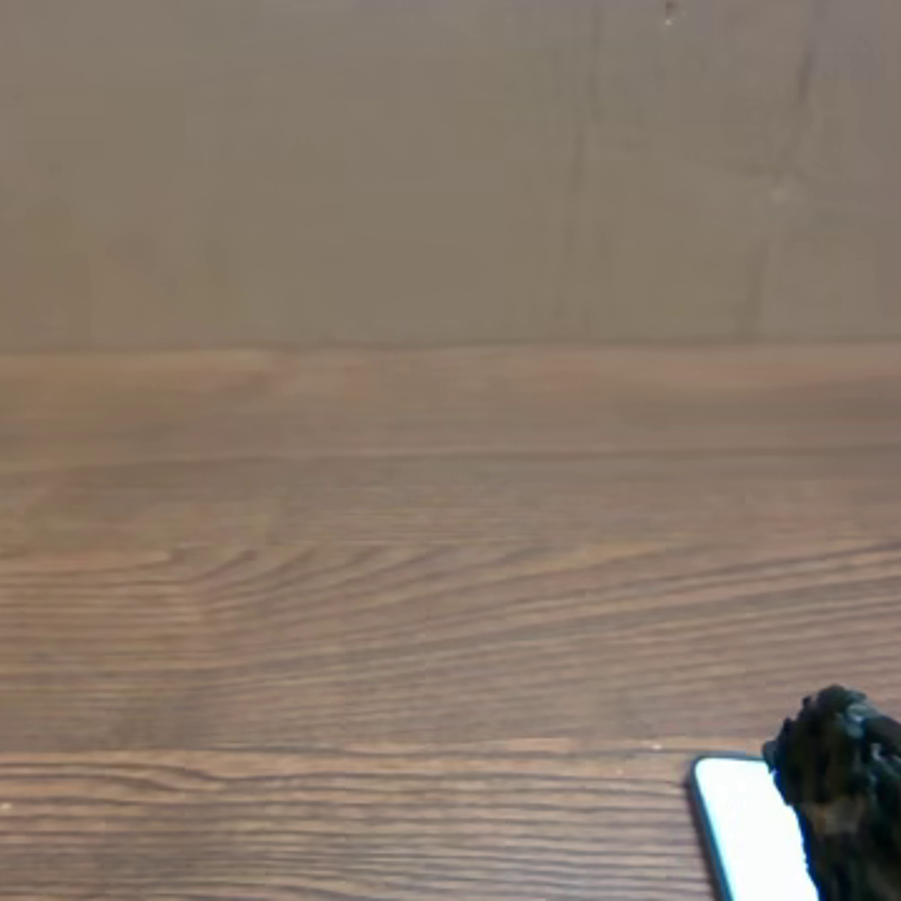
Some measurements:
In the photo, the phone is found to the right of the gripper.
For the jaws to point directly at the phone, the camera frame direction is down.
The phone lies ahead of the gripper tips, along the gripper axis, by 0.116 metres.
